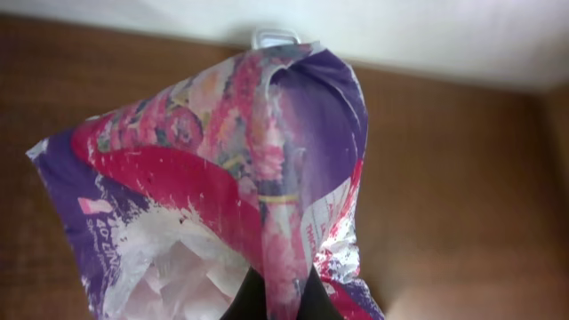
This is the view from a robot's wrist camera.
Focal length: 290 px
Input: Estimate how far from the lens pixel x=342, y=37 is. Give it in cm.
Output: 57.8 cm.
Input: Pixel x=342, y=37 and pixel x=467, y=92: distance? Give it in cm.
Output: 40.5 cm.
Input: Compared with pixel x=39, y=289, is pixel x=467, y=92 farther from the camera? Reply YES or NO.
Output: YES.
